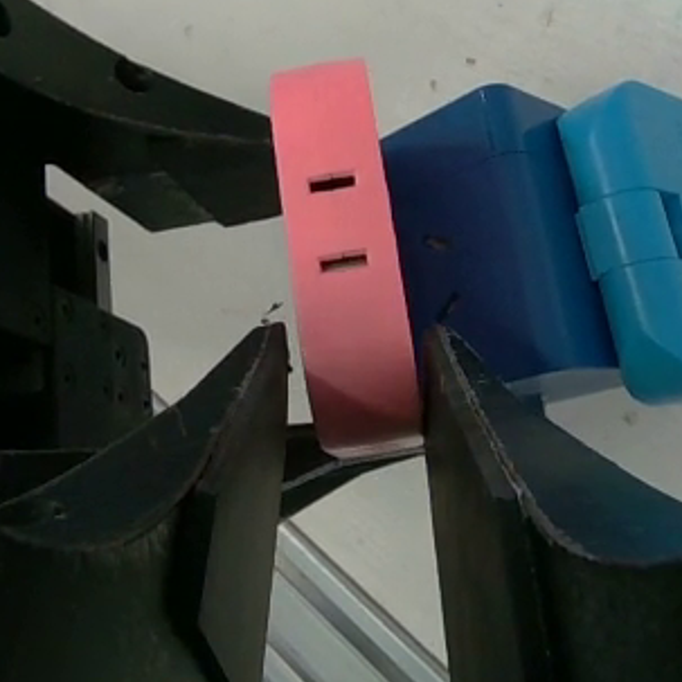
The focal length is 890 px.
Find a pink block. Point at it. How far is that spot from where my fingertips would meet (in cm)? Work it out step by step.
Where the fingertips would meet: pixel (351, 348), depth ≈ 14.9 cm
Pink block: pixel (354, 334), depth ≈ 13.0 cm
Forward = object depth − fingertip depth = 13.0 − 14.9 = -1.9 cm
Right of the fingertips ≈ 0.1 cm
Down from the fingertips ≈ -0.4 cm
Straight-line distance = √(forward² + right² + down²) = √((-1.9)² + 0.1² + (-0.4)²) = 1.9 cm
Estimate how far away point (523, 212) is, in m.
0.17
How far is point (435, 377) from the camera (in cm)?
12.1
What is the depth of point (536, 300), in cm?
16.4
